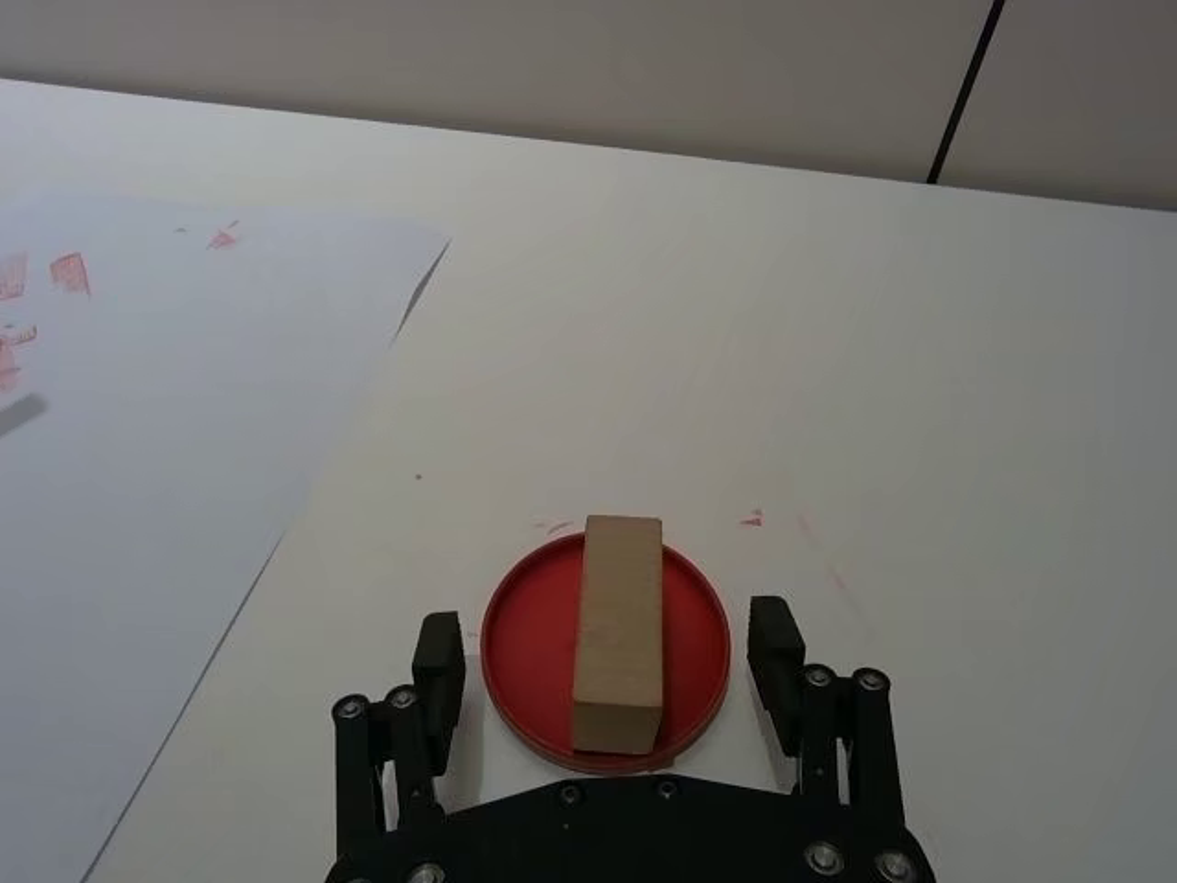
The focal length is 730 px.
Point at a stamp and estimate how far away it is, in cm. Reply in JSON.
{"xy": [618, 626], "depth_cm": 16.6}
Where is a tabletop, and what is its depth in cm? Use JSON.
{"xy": [883, 330], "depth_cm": 28.3}
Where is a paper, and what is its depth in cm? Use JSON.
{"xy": [168, 460], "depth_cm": 23.6}
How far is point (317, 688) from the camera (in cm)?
18.7
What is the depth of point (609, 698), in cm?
14.9
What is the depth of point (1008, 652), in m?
0.195
